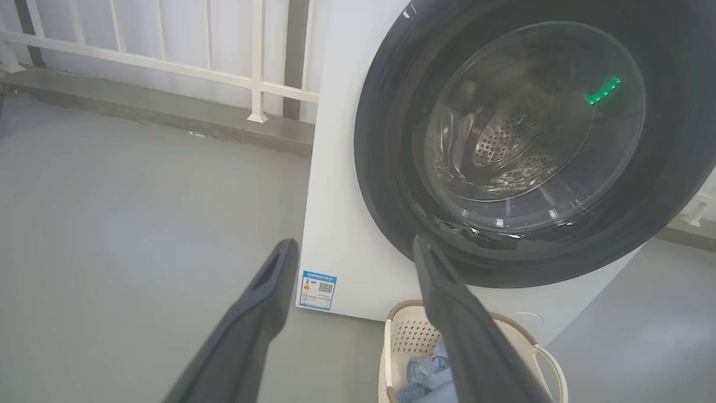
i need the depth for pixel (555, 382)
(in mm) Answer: 465 mm.
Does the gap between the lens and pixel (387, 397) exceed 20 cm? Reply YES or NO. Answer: YES.
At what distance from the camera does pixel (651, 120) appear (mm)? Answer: 340 mm.
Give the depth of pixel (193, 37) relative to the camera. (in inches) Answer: 39.3 in.
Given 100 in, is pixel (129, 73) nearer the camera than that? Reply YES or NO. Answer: YES.
